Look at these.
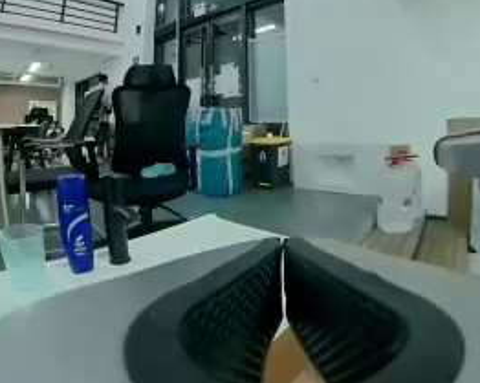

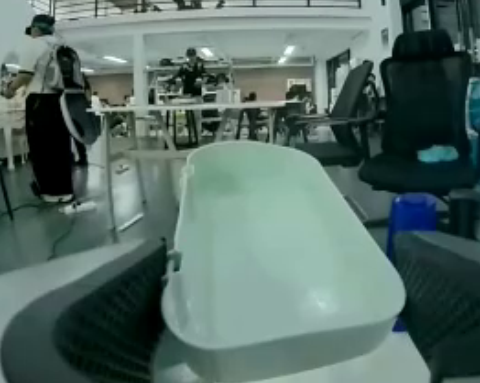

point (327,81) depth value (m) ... 6.9
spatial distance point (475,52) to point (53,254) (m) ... 4.8
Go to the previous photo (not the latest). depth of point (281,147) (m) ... 2.9
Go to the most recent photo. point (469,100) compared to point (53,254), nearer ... point (53,254)
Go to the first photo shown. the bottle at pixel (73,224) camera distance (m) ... 0.5
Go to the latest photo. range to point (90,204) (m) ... 2.1
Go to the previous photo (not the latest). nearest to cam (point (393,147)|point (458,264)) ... point (458,264)
